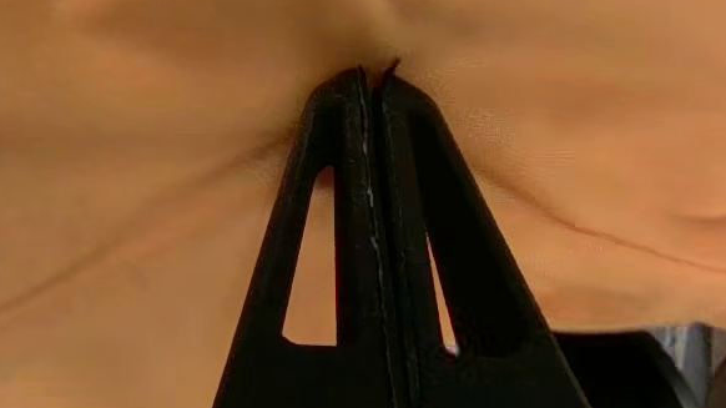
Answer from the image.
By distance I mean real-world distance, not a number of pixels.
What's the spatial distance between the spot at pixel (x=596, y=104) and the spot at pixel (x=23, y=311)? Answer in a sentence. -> distance from the spot at pixel (x=596, y=104) to the spot at pixel (x=23, y=311) is roughly 105 millimeters
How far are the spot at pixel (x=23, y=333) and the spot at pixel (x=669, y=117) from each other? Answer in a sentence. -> The spot at pixel (x=23, y=333) and the spot at pixel (x=669, y=117) are 120 millimeters apart.
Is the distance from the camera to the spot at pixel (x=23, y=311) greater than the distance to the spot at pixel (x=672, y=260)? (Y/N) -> N
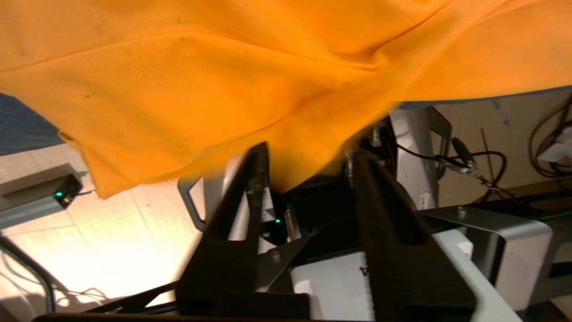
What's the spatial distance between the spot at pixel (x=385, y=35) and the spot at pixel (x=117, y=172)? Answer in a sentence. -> distance from the spot at pixel (x=385, y=35) to the spot at pixel (x=117, y=172) is roughly 170 millimeters
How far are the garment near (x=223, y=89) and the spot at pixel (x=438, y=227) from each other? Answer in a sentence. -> The garment near (x=223, y=89) and the spot at pixel (x=438, y=227) are 289 millimeters apart.
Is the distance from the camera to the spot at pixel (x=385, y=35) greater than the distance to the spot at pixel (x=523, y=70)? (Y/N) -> N
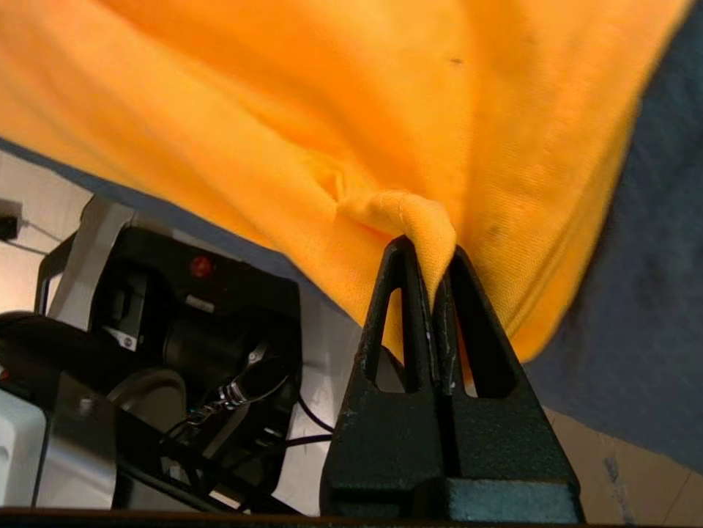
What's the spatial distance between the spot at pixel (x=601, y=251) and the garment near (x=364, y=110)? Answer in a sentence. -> distance from the spot at pixel (x=601, y=251) to the garment near (x=364, y=110) is roughly 96 millimeters
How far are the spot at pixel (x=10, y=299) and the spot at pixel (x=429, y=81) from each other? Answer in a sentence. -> The spot at pixel (x=10, y=299) and the spot at pixel (x=429, y=81) are 1332 millimeters apart.
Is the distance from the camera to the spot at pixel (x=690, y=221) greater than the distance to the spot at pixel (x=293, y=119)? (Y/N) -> N
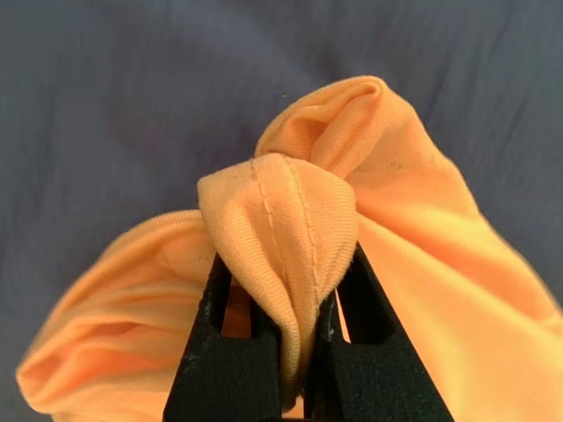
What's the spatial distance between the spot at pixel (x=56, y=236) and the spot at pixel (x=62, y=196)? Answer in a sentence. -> distance from the spot at pixel (x=56, y=236) to the spot at pixel (x=62, y=196) is roughly 15 millimeters
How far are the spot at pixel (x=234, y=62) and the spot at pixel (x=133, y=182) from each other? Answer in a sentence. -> The spot at pixel (x=234, y=62) and the spot at pixel (x=133, y=182) are 57 millimeters apart.
